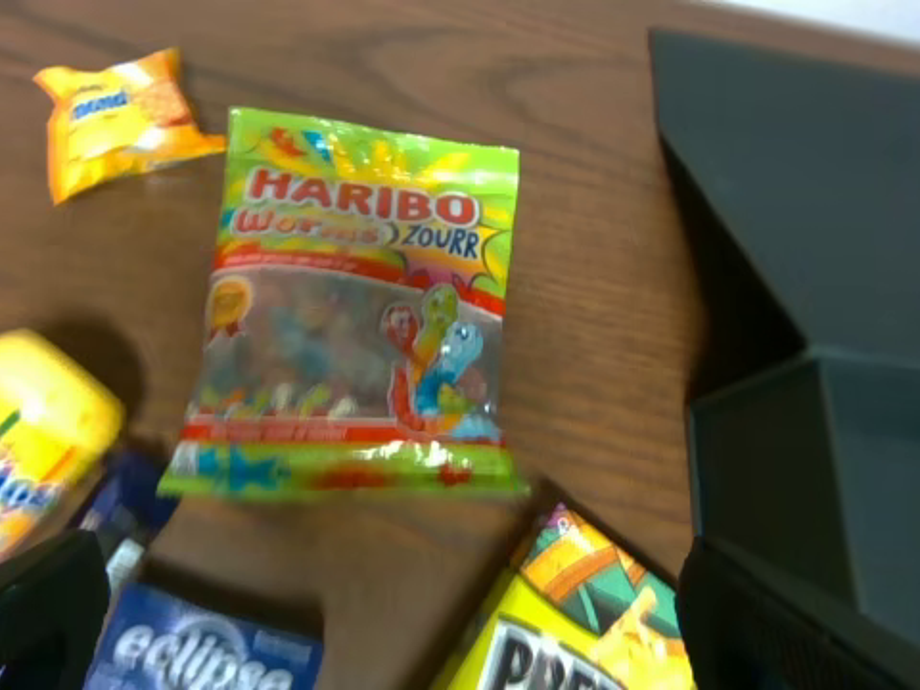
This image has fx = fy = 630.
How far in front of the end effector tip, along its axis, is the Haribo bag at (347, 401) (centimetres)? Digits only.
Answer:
14.7
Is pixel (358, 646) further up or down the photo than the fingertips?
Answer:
Down
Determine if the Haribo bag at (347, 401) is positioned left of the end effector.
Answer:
Yes
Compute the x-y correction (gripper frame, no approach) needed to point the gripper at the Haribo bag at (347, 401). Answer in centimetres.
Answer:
left 1.6; down 5.9
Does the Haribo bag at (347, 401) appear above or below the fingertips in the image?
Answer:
Above
